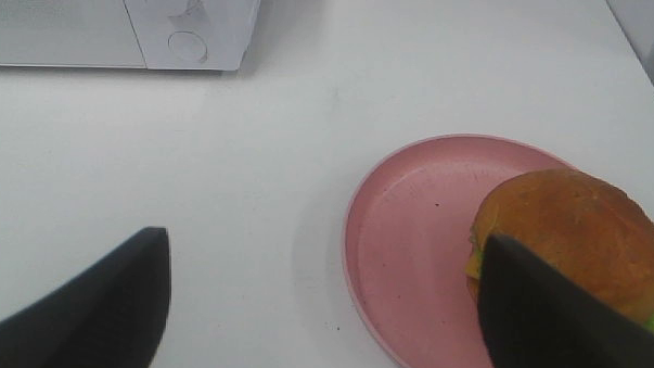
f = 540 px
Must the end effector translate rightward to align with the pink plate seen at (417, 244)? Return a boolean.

true

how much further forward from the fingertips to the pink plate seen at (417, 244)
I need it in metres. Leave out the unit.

0.243

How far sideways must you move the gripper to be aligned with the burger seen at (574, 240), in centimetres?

right by 13.3

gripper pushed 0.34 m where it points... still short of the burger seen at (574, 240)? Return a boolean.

false

